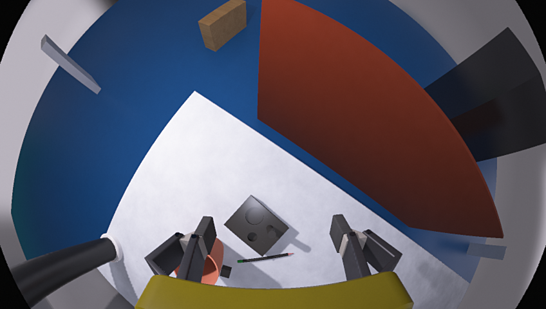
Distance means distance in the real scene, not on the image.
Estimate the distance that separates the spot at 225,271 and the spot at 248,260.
61 millimetres

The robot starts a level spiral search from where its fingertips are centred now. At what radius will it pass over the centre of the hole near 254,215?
30 millimetres

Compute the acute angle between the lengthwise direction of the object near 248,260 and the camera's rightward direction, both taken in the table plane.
9°

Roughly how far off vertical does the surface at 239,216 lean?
90°

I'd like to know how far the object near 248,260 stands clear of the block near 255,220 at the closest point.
11 millimetres

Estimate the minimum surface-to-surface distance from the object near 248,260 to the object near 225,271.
21 millimetres

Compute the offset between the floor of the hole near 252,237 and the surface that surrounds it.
14 millimetres

